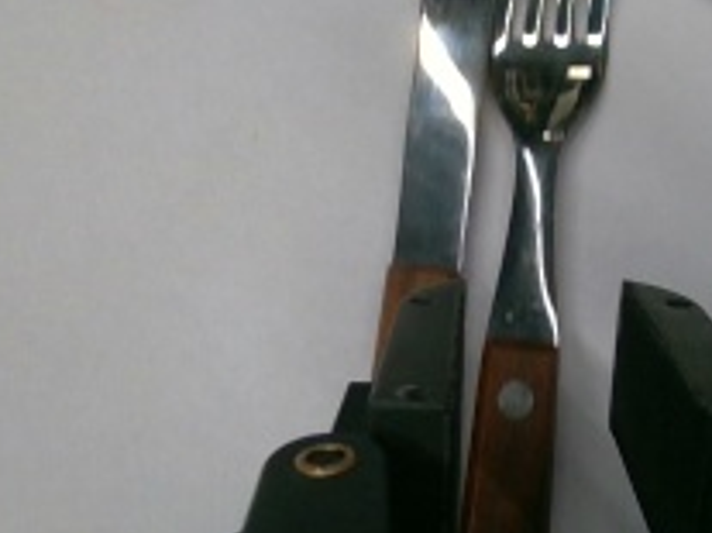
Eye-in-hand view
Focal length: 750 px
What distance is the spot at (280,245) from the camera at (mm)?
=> approx. 148 millimetres
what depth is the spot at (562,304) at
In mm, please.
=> approx. 131 millimetres
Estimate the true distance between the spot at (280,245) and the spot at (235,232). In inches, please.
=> approx. 0.4 inches
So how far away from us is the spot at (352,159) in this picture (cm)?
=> approx. 15.0 centimetres
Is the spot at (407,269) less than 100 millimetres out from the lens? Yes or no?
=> no
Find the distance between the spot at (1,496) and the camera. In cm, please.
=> approx. 14.4 centimetres
